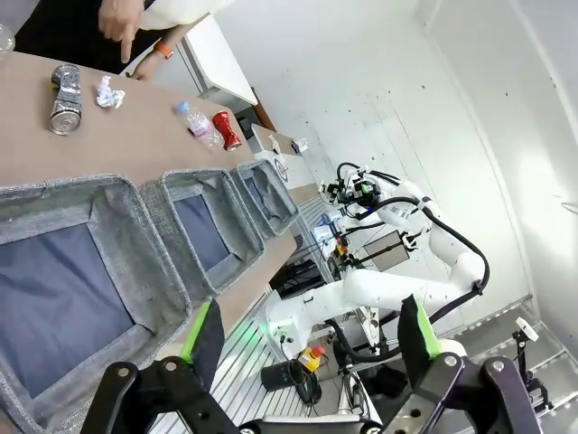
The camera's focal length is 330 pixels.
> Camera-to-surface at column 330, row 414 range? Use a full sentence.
Looking through the camera, the surface at column 330, row 414 is about 3.4 ft away.
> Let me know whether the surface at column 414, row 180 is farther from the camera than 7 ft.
Yep.
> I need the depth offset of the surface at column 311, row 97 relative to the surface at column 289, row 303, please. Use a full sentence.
Depth-wise, the surface at column 311, row 97 exceeds the surface at column 289, row 303 by 7.9 ft.
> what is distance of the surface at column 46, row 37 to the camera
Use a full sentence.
The picture puts the surface at column 46, row 37 at a depth of 1.7 ft.
